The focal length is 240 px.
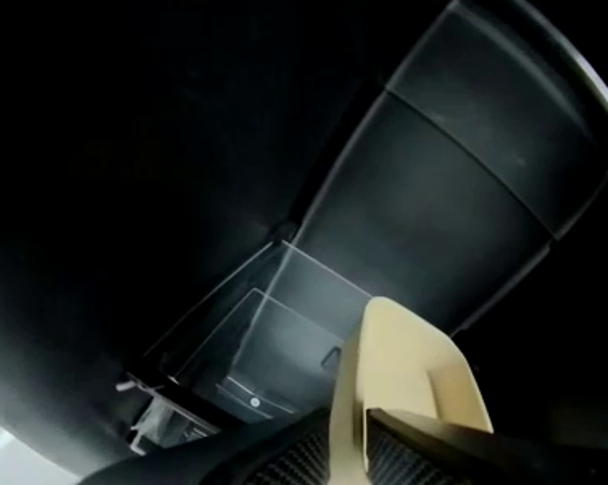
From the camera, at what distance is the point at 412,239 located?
28.8cm

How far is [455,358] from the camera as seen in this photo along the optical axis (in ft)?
0.542

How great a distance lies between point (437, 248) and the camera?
0.281m

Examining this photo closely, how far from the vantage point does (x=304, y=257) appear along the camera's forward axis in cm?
33.3

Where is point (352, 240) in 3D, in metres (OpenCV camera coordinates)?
(0.062, -0.003, 0.310)

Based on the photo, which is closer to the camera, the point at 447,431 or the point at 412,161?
the point at 447,431

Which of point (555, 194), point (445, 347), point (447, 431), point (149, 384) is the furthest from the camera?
point (555, 194)

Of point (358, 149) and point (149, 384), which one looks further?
point (358, 149)

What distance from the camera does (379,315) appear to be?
0.158 meters

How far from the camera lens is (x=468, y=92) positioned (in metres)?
0.219

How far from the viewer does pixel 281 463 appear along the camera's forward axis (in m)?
0.055

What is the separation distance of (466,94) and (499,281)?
9.40 inches

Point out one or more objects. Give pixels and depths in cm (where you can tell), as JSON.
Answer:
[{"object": "clear shelf", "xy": [247, 352]}, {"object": "container", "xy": [413, 384], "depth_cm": 16.3}]

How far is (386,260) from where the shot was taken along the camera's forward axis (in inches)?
12.01

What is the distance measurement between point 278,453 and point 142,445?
14.4 cm

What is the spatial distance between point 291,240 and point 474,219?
236 millimetres

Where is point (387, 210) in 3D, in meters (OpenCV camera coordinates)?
(0.100, -0.041, 0.286)

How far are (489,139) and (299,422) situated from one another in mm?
320
